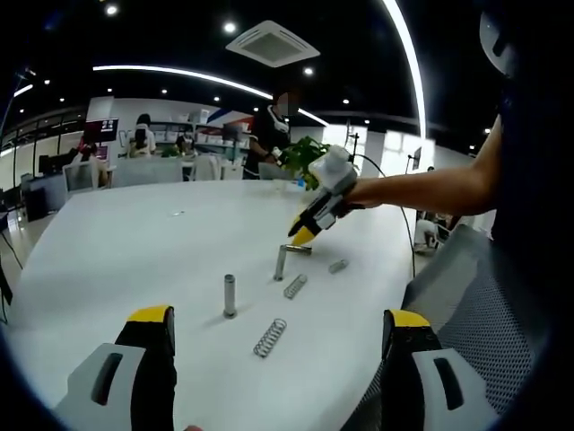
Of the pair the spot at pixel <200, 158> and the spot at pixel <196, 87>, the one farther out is the spot at pixel <196, 87>.
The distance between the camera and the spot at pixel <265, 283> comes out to 0.28 m.
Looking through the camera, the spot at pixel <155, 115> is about 3.17 m away.
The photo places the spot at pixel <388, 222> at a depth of 0.83 m.
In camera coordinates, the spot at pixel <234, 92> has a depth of 3.96 m.
